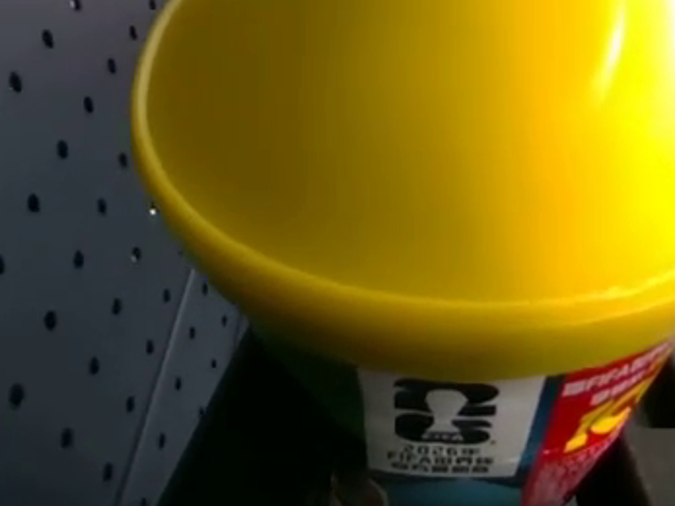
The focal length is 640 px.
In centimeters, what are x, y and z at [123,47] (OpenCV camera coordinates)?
(-9.6, -9.2, 29.6)

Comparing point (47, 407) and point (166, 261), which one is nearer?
point (47, 407)

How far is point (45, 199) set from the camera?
0.237 meters

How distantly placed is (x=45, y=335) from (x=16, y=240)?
1.33 inches

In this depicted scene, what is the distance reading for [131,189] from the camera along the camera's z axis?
0.928ft

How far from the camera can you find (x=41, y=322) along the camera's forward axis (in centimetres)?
22.6

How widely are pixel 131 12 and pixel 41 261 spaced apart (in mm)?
137

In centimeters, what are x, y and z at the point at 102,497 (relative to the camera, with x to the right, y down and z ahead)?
(-8.4, 8.8, 23.4)

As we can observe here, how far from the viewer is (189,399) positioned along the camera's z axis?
0.292m

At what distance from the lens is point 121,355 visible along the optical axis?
25.9 centimetres

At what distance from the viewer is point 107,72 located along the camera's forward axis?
0.282 meters

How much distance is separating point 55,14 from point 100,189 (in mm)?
69

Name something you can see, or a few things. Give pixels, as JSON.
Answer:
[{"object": "yellow-lidded can", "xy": [475, 133]}]

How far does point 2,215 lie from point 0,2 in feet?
0.253

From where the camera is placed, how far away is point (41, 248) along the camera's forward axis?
232 millimetres

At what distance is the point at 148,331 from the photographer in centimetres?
27.6
